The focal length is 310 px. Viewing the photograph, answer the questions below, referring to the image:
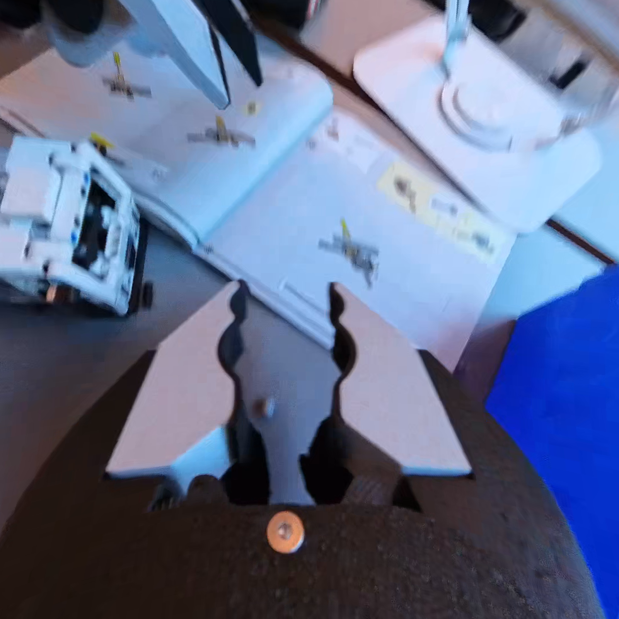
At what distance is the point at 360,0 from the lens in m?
0.34

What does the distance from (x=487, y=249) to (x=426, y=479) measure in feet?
0.81

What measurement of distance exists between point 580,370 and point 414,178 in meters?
0.18

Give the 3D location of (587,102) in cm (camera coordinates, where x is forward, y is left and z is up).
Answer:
(161.8, -132.5, 99.1)

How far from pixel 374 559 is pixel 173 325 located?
174 millimetres

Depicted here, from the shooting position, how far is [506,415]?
19.2 cm

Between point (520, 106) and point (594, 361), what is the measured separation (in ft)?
0.94

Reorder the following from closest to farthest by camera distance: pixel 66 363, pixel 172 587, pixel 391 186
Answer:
pixel 172 587
pixel 66 363
pixel 391 186

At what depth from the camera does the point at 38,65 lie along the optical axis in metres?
0.22

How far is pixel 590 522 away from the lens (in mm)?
115

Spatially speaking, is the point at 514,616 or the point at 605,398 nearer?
the point at 514,616

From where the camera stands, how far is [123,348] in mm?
178

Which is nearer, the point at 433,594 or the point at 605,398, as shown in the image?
the point at 433,594

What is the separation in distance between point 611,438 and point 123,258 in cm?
23.9

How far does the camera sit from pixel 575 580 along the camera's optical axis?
1.94 inches

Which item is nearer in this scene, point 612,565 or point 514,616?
point 514,616

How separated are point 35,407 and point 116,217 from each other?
4.45 inches

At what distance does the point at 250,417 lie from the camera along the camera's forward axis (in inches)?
7.16

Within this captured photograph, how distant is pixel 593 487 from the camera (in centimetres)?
12.2

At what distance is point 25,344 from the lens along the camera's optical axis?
6.55 inches

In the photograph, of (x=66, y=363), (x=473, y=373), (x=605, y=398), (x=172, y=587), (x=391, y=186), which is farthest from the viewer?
(x=391, y=186)

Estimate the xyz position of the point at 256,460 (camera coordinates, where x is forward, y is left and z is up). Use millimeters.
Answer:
(175, 32, -87)

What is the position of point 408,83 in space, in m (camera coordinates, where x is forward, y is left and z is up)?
(0.303, -0.090, 0.210)
